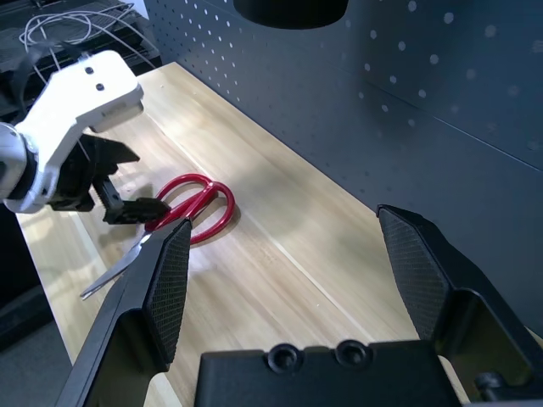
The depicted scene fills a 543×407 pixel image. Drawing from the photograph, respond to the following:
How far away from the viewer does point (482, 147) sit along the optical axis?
8.02 inches

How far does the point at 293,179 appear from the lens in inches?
13.93

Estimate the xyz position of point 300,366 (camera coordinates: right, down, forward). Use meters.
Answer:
(0.006, 0.030, 0.061)

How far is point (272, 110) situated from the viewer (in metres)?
0.370

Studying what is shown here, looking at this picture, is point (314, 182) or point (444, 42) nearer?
point (444, 42)

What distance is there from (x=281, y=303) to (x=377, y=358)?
21.5cm

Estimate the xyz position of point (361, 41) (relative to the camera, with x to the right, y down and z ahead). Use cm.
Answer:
(6.7, -11.4, 23.4)

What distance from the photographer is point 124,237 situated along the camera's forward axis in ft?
1.023

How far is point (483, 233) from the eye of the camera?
0.235 m

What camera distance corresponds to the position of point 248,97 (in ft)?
1.307

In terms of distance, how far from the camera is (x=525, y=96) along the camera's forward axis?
0.563 feet

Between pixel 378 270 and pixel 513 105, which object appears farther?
pixel 378 270

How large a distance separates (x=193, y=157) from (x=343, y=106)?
0.180 m

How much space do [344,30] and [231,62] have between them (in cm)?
18.4

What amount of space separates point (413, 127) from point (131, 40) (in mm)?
662

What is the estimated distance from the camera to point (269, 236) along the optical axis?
1.018ft

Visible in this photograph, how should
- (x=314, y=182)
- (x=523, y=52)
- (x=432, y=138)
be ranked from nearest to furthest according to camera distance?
(x=523, y=52) → (x=432, y=138) → (x=314, y=182)

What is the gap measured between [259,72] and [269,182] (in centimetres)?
11.8

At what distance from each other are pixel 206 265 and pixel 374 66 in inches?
8.16

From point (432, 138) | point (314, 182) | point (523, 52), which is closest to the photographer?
point (523, 52)

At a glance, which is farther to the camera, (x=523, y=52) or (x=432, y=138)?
(x=432, y=138)

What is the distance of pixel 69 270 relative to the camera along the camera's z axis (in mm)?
293

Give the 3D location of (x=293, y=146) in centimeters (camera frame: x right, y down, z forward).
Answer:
(3.1, -6.4, 37.3)
